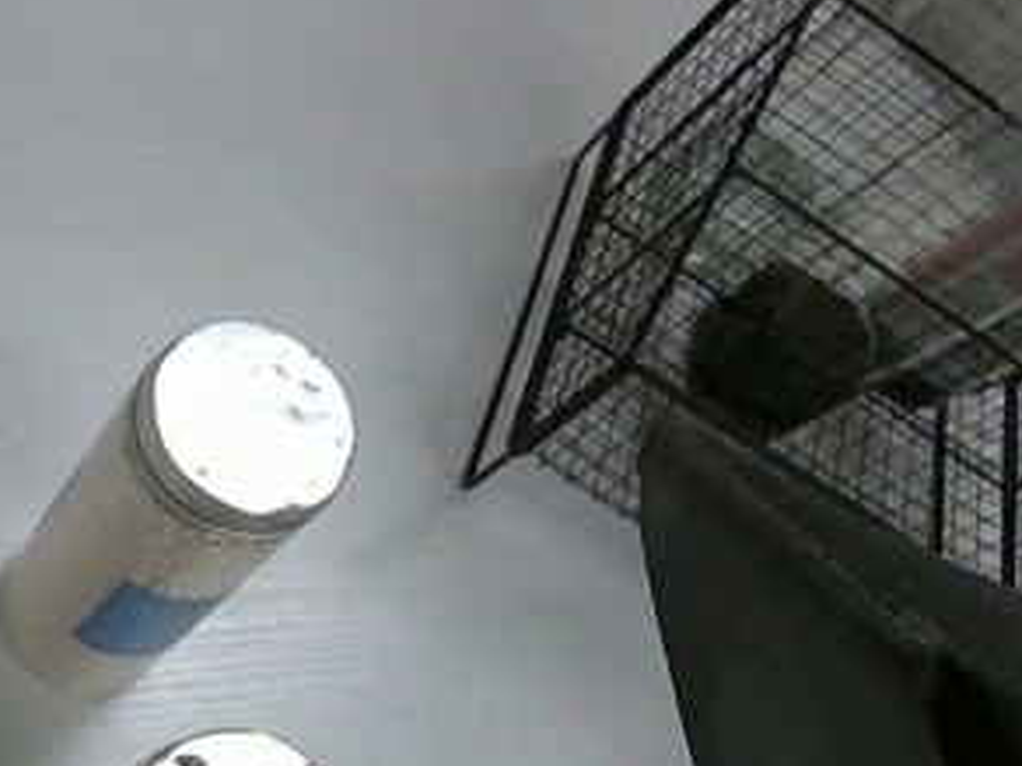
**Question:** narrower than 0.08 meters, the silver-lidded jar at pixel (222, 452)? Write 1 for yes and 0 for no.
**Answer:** 1

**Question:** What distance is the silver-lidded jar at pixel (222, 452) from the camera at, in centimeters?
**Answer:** 34.1 centimeters

